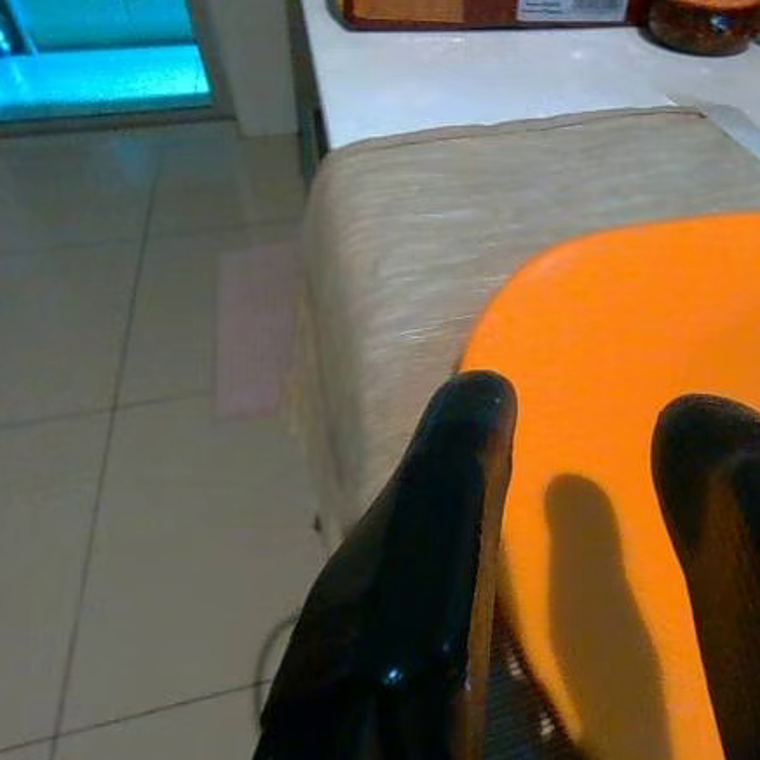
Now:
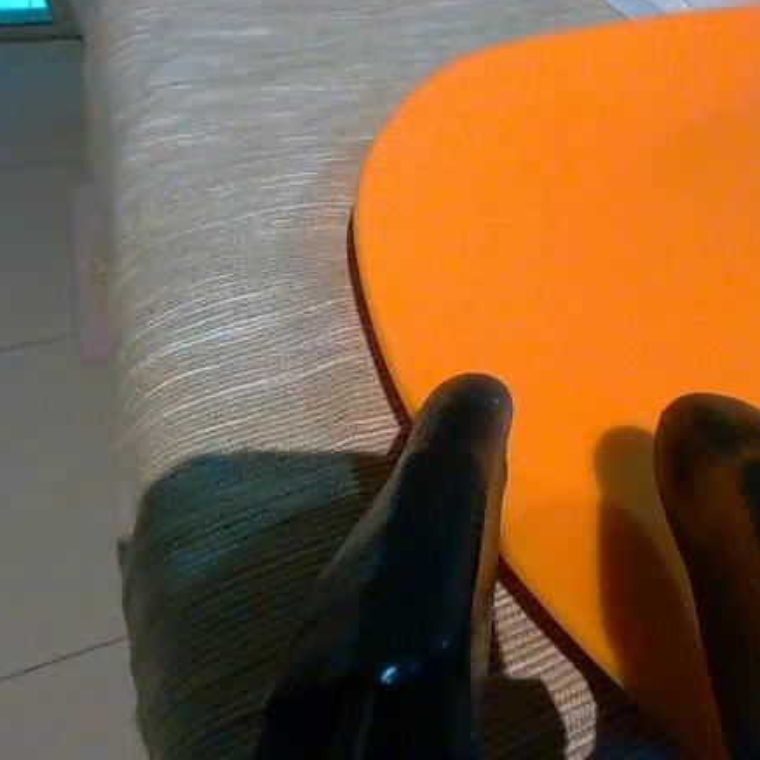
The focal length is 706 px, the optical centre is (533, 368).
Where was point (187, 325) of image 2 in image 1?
hidden
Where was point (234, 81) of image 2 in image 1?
[445, 269]
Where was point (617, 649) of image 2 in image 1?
out of view
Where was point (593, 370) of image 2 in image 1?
out of view
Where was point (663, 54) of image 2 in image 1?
out of view
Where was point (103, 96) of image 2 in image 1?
[329, 274]
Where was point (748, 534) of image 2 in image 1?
on the gripper
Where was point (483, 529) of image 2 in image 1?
on the gripper
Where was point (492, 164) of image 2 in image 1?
[693, 378]
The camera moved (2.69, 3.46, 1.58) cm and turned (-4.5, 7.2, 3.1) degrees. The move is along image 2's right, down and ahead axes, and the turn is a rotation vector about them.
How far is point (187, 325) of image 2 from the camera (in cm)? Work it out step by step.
Same point in image 1: hidden, so can't triangulate
Depth by eye ≈ 13.4 cm
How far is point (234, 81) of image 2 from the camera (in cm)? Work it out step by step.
Same point in image 1: (445, 269)
Lens distortion: small
Without the rotation = (445, 269) rotated by (4.5, -7.2, -3.1) degrees = (344, 216)
Shift in y = 216 - 81 = 135 px
Pixels from centre = 216 - 368 = -152 px
Depth = (focal length * move down - pixels from centre * move ahead) / shift = (706 * 3.46 - (-152) * 1.58) / 135 = (2442.76 - (-240.16)) / 135 = 2682.92 / 135 = 19.9 cm
